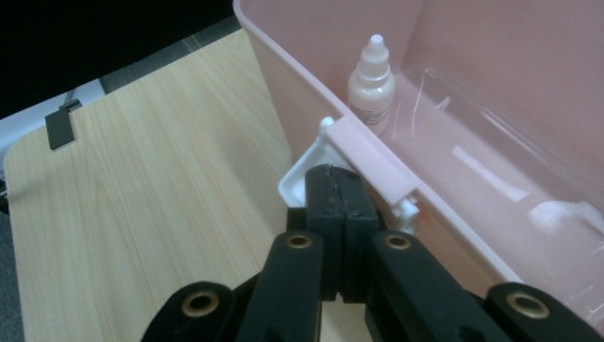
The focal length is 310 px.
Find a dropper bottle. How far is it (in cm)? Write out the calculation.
Location: (371, 81)
Endpoints: (349, 77), (394, 88)
Span in the image = √((394 - 349)² + (88 - 77)²) = 46 px
Real span ≈ 3.0 cm
Depth = focal length × real span / span in the image = 310 × 3.0 / 46 = 20.2 cm
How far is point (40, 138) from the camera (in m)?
0.28
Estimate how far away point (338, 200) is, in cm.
7.9
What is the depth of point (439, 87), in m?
0.26
